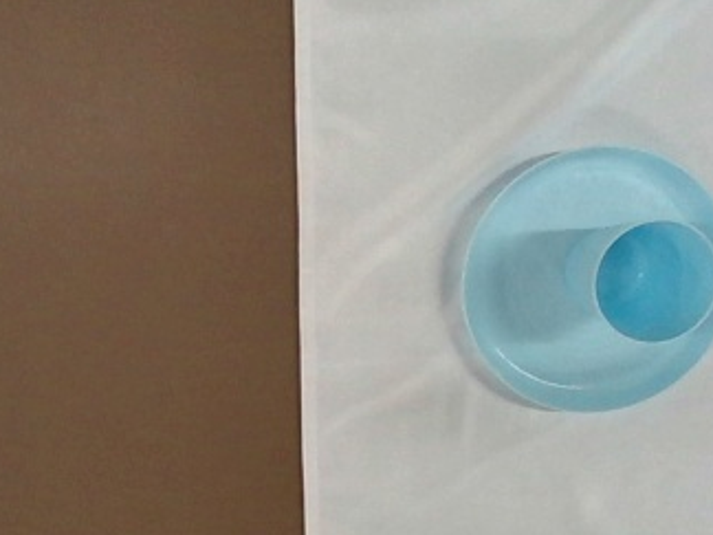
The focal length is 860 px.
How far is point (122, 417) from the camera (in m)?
0.639
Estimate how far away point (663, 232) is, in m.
0.531
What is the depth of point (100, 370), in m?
0.633
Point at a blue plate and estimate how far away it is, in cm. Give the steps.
Position in the image: (579, 368)
Endpoints: (597, 148), (597, 410)
Size in the image = 410 − 148 = 262 px
True size ≈ 18.4 cm
Depth = focal length × true size ÷ size in the image = 860 × 18.4 ÷ 262 = 60.4 cm
